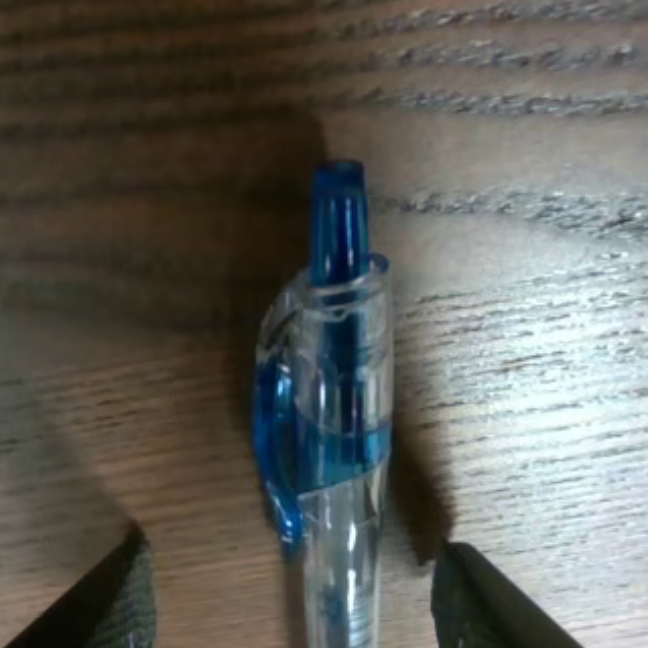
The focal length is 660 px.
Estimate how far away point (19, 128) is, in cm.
6.3
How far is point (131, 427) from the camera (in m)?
0.083
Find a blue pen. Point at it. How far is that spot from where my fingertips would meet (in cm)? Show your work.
Where the fingertips would meet: pixel (295, 573), depth ≈ 9.5 cm
Blue pen: pixel (324, 376), depth ≈ 7.1 cm
Forward = object depth - fingertip depth = 7.1 - 9.5 = -2.4 cm
Right of the fingertips ≈ 0.3 cm
Down from the fingertips ≈ -3.0 cm
Distance = √(forward² + right² + down²) = √((-2.4)² + 0.3² + (-3.0)²) = 3.9 cm
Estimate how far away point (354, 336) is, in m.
0.069
